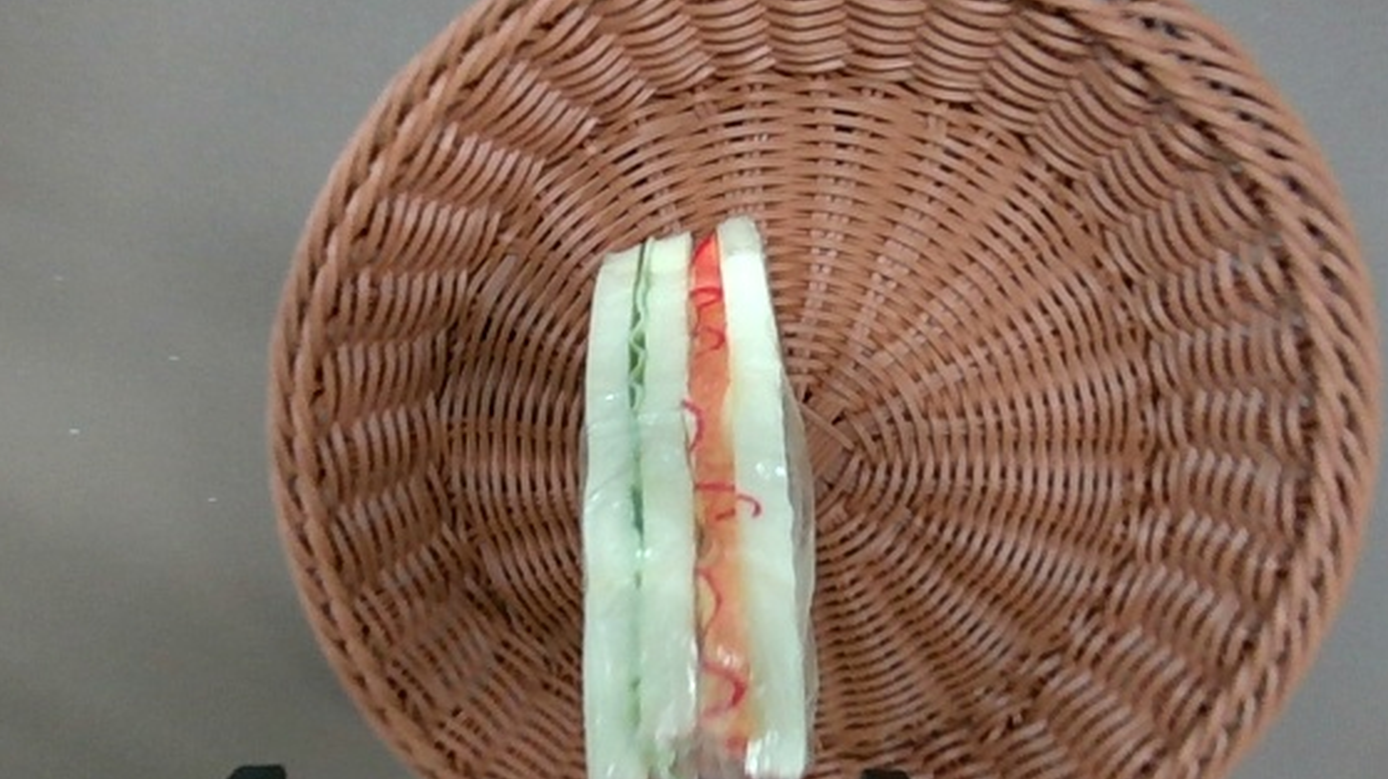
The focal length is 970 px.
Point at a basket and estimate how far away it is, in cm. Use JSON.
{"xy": [1046, 410], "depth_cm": 28.6}
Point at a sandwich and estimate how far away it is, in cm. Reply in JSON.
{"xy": [694, 537], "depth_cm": 20.6}
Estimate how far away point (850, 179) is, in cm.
27.7
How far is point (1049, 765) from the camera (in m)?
0.294
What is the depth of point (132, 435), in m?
0.332
